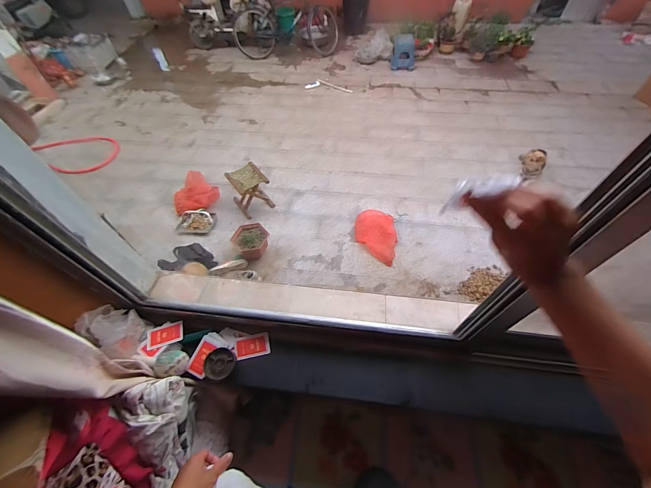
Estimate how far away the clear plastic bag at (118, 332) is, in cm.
68.2
